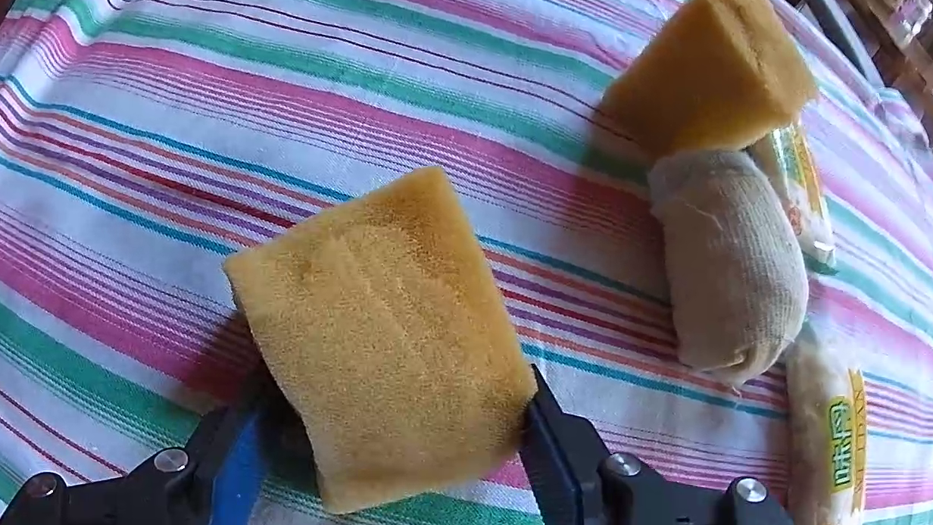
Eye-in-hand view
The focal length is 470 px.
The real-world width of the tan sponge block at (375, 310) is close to 5.1 centimeters.
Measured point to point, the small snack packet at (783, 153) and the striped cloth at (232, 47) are 25.3 centimeters apart.
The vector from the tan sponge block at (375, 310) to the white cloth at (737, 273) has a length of 10.7 centimeters.
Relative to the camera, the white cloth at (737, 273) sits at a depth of 11.2 centimeters.
